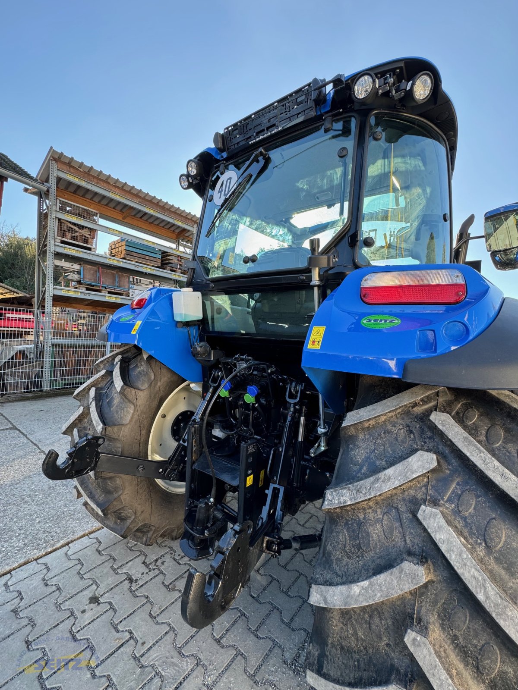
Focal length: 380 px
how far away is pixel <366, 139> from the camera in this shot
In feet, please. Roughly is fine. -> 6 ft.
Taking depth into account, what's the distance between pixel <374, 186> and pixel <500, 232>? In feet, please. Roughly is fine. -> 2 ft.
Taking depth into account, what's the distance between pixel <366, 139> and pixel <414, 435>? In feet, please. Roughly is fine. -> 4 ft.
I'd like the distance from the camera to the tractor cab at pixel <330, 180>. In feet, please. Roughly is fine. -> 6 ft.
